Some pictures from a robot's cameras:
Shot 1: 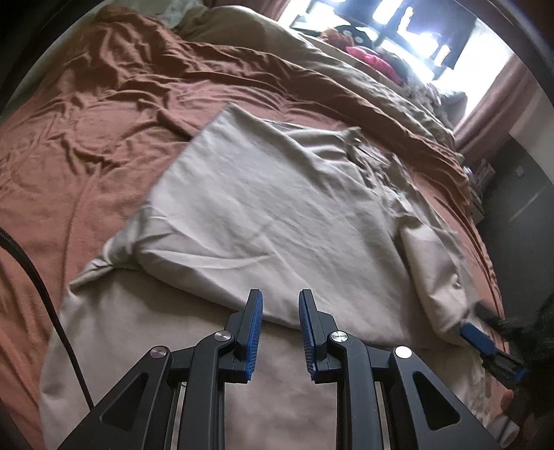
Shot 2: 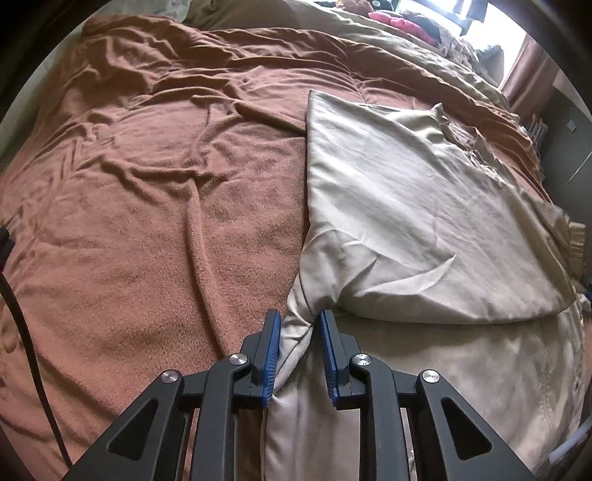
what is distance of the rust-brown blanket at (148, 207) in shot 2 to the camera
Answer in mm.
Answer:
147
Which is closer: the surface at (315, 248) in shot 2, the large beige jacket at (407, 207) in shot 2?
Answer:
surface at (315, 248) in shot 2
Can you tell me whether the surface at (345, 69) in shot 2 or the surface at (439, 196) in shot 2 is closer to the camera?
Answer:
surface at (439, 196) in shot 2
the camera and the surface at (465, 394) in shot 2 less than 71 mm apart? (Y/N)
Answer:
N
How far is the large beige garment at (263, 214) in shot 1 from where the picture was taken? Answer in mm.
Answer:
214
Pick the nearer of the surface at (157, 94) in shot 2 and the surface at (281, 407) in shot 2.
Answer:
surface at (281, 407) in shot 2
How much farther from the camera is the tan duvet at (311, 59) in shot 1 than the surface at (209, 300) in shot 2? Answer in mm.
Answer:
499
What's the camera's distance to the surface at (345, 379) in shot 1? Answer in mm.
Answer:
53
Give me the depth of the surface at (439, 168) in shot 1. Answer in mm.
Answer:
539
